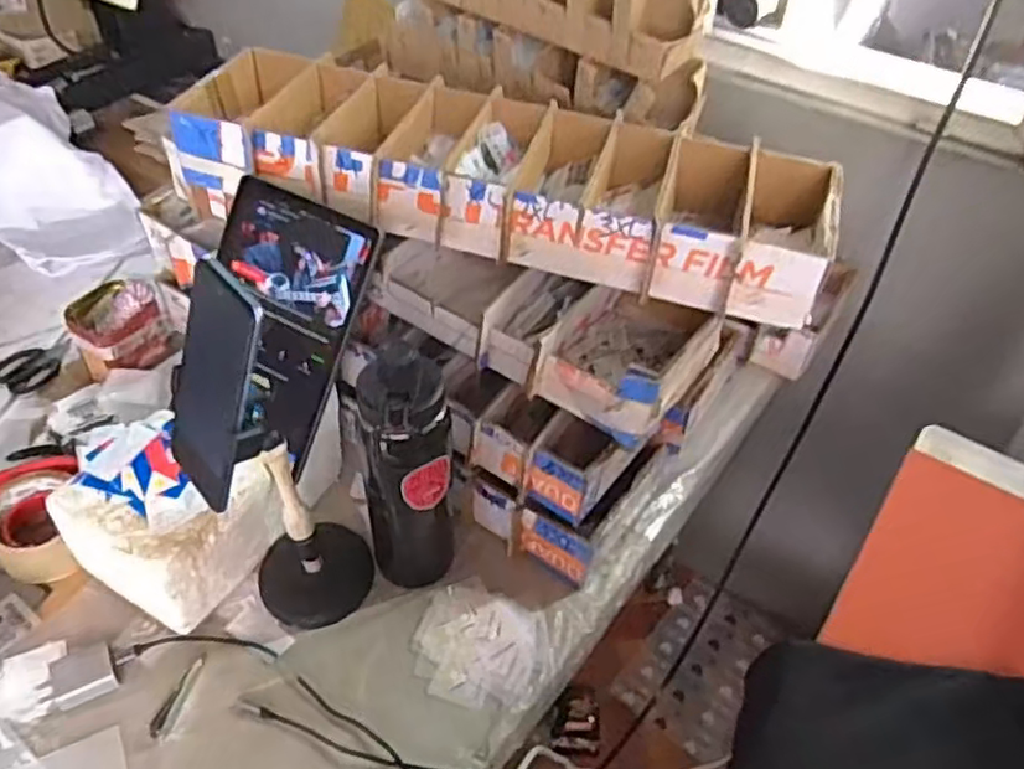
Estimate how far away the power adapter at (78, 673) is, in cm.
70.9
